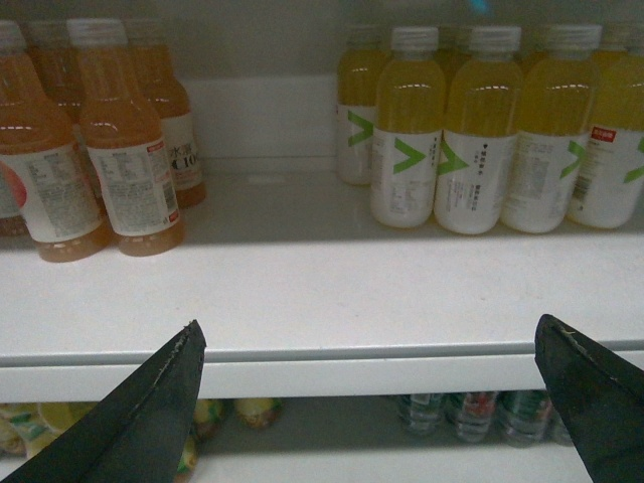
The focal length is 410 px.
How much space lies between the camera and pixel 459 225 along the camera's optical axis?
403 millimetres

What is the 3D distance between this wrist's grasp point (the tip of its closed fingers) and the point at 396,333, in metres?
0.198

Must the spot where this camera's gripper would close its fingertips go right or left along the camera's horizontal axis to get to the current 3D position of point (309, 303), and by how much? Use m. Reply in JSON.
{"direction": "left", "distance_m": 0.026}

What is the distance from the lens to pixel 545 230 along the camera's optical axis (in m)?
0.405

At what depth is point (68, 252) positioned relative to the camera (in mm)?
371

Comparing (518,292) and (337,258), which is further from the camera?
(337,258)

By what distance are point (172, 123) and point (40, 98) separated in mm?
121

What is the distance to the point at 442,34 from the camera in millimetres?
381

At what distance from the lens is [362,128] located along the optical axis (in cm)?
46.3

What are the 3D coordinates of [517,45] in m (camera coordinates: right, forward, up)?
(0.152, 0.331, 0.169)

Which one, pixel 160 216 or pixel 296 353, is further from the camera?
pixel 160 216

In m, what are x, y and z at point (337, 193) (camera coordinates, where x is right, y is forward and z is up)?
(0.007, 0.506, 0.072)

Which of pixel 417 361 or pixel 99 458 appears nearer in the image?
pixel 99 458

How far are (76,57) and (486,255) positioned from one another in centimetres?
38.1

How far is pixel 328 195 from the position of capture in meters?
0.501

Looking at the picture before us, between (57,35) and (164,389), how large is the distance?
0.449 meters

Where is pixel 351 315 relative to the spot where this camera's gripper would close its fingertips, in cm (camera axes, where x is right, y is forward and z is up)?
(0.6, 21.0, -2.6)

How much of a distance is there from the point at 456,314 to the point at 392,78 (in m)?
0.211

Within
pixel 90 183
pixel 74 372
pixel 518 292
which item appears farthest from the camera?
pixel 90 183

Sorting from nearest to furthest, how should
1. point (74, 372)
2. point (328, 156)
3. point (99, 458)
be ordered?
point (99, 458)
point (74, 372)
point (328, 156)

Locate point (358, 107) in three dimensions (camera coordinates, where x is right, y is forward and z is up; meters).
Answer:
(0.030, 0.454, 0.161)

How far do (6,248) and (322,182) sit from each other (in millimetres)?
348

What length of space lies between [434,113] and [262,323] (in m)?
0.236

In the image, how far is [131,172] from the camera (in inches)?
13.48

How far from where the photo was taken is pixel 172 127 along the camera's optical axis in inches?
16.89

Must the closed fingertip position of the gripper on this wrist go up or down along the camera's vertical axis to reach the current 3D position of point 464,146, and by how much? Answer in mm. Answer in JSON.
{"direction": "up", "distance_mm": 117}

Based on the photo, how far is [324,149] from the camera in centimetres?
54.8
